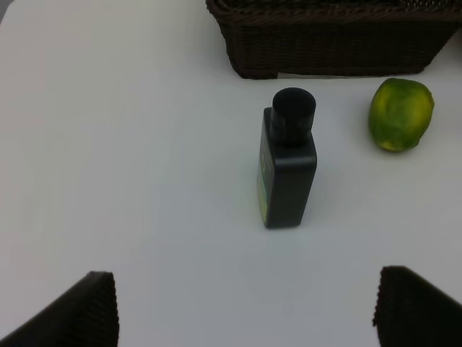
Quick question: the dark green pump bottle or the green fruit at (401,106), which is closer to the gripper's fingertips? the dark green pump bottle
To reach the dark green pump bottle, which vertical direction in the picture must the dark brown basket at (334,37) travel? down
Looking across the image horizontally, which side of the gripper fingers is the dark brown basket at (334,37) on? right
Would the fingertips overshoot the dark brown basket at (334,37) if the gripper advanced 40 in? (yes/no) yes
